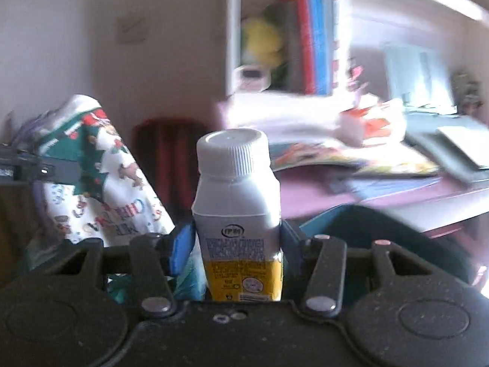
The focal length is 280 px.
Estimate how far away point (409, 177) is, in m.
0.435
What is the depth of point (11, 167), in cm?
12.4
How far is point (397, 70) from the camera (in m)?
0.758
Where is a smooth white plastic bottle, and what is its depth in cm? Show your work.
Pixel: (236, 203)
Edge pixels: (193, 217), (280, 213)
Span in pixels = √((280 - 193)² + (217 - 213)²) = 87 px
True span ≈ 3.8 cm
Depth = focal length · true span / span in pixels = 280 · 3.8 / 87 = 12.2 cm
